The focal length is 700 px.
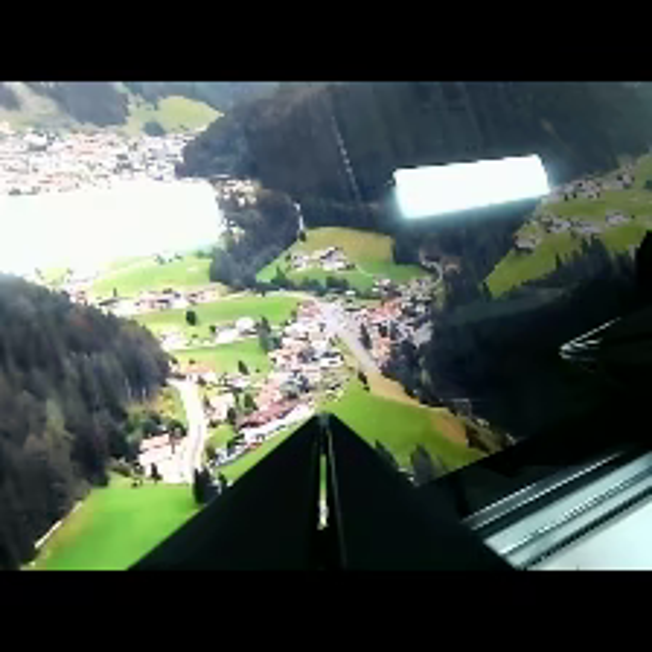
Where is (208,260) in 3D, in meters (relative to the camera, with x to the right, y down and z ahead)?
(-0.072, -0.057, 0.518)

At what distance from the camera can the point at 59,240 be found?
466 millimetres

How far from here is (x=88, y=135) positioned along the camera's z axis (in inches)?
19.65

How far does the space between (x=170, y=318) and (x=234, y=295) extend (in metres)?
0.055

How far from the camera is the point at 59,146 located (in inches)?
19.10

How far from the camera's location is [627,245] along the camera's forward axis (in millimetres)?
774

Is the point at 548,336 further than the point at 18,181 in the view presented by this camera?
Yes

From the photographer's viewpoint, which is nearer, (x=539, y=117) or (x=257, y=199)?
(x=257, y=199)

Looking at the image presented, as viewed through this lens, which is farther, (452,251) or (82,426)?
(452,251)

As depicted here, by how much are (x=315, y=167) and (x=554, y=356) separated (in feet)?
0.942

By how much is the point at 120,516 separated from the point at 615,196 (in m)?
0.652

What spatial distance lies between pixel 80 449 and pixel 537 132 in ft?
1.921

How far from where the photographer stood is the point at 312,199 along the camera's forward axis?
58.2 cm

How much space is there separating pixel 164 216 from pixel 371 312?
181 mm

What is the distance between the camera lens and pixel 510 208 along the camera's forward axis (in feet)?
2.287

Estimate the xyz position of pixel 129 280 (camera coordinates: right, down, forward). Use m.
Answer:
(-0.121, -0.039, 0.484)

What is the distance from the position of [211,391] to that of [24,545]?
0.492ft

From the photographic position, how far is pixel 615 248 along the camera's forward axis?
2.499 ft

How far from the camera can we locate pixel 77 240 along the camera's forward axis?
0.472 m

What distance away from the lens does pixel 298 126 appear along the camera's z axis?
59.6 centimetres

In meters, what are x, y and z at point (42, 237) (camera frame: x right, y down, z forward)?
(-0.173, -0.066, 0.460)
